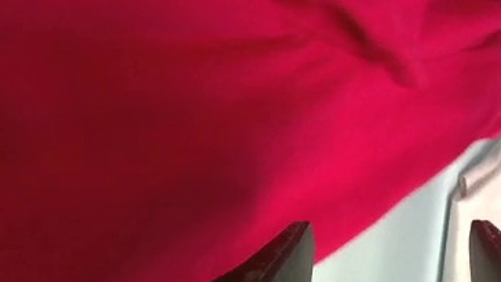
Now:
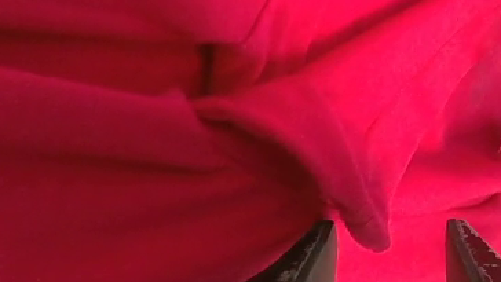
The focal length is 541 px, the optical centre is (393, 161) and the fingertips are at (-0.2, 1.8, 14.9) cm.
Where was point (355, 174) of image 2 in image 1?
[392, 30]
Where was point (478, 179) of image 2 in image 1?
[481, 19]
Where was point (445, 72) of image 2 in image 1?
out of view
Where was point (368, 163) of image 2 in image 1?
[397, 19]
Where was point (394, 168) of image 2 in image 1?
[415, 17]
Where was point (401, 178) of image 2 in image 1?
[421, 25]
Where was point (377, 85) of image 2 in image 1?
out of view
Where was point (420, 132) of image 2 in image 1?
out of view
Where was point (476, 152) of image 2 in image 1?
out of view
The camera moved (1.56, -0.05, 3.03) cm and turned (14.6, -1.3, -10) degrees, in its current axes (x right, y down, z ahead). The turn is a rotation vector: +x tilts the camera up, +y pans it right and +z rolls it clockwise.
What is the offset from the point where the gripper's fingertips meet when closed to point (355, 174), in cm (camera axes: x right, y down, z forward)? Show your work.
Match in image 1: (392, 30)
Lens distortion: small
Without the rotation = (392, 30) rotated by (-14.6, 1.3, 10) degrees = (414, 172)
Parallax in x = 414 - 355 = 59 px
Pixels from centre = 414 - 393 = 21 px
Depth = (focal length * move right - pixels from centre * move ahead) / parallax = (541 * 1.56 - 21 * 3.03) / 59 = (843.96 - 63.63) / 59 = 780.33 / 59 = 13.2 cm
Right of the camera = (x - centre x) * depth / focal length = (355 - 393) * 13.2 / 541 = -0.9 cm
Down from the camera = (y - centre y) * depth / focal length = (174 - 161) * 13.2 / 541 = 0.3 cm
From the fingertips = (right, down, depth) - fingertips = (-0.9, 0.3, 13.2) - (-0.2, 1.8, 14.9) = (-0.7, -1.5, -1.7) cm
Is that point where the fingertips would close? no
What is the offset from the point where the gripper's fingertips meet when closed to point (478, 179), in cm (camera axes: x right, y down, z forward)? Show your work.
Match in image 1: (481, 19)
Lens distortion: small
Without the rotation = (481, 19) rotated by (-14.6, 1.3, 10) degrees = (502, 177)
Parallax in x = 502 - 478 = 24 px
Pixels from centre = 502 - 393 = 109 px
Depth = (focal length * move right - pixels from centre * move ahead) / parallax = (541 * 1.56 - 109 * 3.03) / 24 = (843.96 - 330.27) / 24 = 513.69 / 24 = 21.4 cm
Right of the camera = (x - centre x) * depth / focal length = (478 - 393) * 21.4 / 541 = 3.4 cm
Down from the camera = (y - centre y) * depth / focal length = (179 - 161) * 21.4 / 541 = 0.7 cm
From the fingertips = (right, down, depth) - fingertips = (3.4, 0.7, 21.4) - (-0.2, 1.8, 14.9) = (3.6, -1.1, 6.5) cm
Is that point where the fingertips would close? no
